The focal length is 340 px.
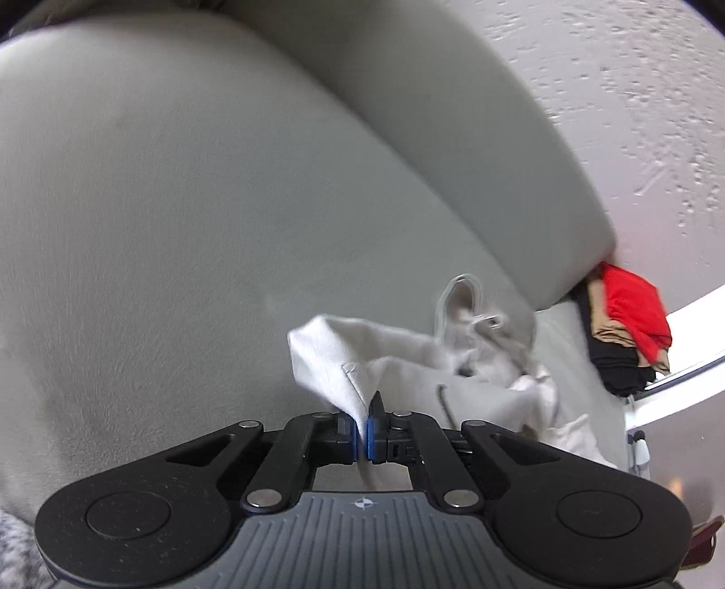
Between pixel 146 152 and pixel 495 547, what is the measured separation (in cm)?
31.0

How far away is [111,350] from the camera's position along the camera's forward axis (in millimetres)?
146

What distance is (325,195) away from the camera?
33.0cm

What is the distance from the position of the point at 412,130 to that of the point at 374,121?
6.5 centimetres

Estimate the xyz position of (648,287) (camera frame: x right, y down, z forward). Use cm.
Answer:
(65.7, -6.9, 57.0)

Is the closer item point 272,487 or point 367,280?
point 272,487

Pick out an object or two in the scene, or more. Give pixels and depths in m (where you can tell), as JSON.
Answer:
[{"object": "crumpled pale grey hoodie", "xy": [408, 363]}, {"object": "grey sofa seat cushion", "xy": [181, 218], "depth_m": 0.211}]

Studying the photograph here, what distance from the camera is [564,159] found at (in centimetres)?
49.7

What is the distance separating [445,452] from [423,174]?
0.54m

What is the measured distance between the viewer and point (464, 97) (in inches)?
18.31

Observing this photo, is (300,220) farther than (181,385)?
Yes

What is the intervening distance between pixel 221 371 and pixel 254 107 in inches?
12.10

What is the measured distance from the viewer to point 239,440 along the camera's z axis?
3.35 inches

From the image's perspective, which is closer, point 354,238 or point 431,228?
point 354,238

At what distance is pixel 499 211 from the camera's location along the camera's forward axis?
1.814ft

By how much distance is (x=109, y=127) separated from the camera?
0.19 m

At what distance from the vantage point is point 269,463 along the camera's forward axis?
7.6 cm

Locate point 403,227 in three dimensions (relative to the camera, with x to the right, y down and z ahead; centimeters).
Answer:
(4.8, -11.0, 40.1)
